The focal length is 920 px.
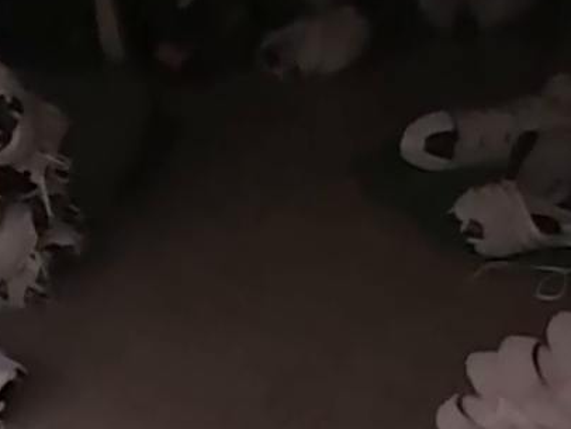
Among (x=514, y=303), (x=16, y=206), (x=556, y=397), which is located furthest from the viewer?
(x=16, y=206)

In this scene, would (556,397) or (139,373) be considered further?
(139,373)

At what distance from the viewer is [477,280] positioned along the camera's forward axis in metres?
1.63

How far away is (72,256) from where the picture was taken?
186.2cm

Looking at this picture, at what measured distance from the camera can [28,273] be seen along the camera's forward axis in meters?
1.78

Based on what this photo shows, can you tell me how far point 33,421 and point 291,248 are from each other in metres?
0.61

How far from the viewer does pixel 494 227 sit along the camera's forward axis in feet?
5.50

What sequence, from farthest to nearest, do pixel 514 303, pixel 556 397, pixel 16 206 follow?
pixel 16 206
pixel 514 303
pixel 556 397

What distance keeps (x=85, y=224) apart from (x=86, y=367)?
11.76 inches

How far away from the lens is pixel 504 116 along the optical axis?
187.9cm

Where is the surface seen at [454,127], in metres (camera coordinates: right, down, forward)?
(0.352, -0.182, 1.954)

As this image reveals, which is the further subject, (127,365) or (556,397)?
(127,365)

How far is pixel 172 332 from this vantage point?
6.051 ft

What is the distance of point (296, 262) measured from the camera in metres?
1.80

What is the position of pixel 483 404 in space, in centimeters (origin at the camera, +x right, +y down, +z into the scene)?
(21.0, 20.3, 100.1)

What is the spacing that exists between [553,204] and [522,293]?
0.833 feet

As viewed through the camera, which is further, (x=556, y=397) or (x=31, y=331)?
(x=31, y=331)

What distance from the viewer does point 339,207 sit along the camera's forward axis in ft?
5.89

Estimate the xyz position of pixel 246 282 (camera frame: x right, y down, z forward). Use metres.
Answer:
(-0.077, 0.133, 1.818)

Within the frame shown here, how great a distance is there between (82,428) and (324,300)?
537mm

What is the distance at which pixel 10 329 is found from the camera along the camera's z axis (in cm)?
177.5

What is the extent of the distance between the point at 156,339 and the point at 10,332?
0.29m

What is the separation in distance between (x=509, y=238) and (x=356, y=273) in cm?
27.9
